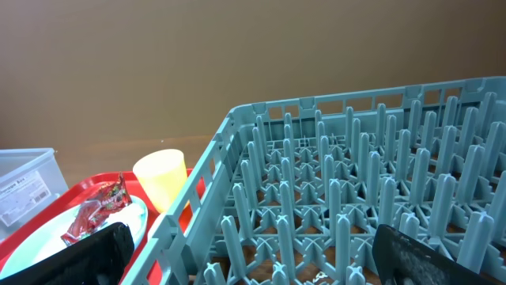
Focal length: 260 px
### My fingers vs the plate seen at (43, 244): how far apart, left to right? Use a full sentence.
To line the gripper up with the plate, it needs to move 31.0 centimeters left.

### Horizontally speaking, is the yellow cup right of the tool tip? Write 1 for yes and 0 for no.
0

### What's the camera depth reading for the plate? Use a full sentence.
Along the camera's viewing axis, the plate is 37.8 centimeters out.

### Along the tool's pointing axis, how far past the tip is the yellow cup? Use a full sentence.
Ignoring sideways offset, the yellow cup is ahead of the fingertips along the tool axis by 25.8 centimeters.

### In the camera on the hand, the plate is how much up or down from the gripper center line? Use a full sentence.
On the wrist cam picture, the plate is away from where the fingers aim, vertically, by 22.4 centimeters down.

